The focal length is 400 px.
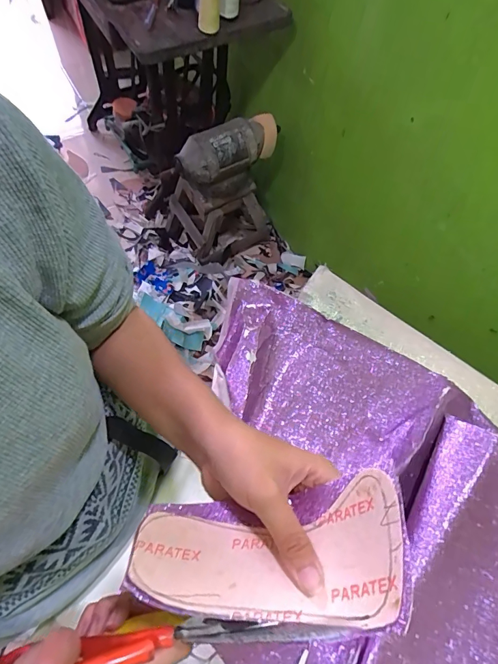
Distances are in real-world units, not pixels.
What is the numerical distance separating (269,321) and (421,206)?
1000mm

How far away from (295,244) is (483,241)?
2.999 ft

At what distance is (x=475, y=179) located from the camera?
109.4 centimetres

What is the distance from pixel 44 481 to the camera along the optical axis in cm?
27.1

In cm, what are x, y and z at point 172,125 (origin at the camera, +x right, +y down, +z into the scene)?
(-24.8, -66.8, 128.4)

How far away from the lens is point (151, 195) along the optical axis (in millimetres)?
1641

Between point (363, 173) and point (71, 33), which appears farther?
point (71, 33)

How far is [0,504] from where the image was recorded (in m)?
0.245

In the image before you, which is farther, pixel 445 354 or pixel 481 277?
pixel 481 277

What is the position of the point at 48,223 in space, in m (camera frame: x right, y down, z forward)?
(-0.117, -0.063, 0.232)

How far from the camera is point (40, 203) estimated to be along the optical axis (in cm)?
22.3

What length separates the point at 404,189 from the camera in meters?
1.288

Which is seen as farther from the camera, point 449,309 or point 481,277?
point 449,309

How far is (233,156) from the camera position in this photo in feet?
3.541

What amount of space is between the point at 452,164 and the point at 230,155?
0.621 m

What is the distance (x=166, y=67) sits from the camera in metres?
1.166

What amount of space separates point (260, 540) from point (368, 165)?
1.272 m

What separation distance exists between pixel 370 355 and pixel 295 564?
40.3 cm

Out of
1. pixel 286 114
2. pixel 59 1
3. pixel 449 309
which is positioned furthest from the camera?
pixel 59 1

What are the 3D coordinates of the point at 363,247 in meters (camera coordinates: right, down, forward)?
(0.457, -0.337, 1.587)

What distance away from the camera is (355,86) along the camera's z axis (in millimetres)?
1021

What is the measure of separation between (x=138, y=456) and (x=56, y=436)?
0.619 feet

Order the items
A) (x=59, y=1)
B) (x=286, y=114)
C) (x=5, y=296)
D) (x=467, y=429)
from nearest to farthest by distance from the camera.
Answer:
(x=5, y=296)
(x=467, y=429)
(x=286, y=114)
(x=59, y=1)
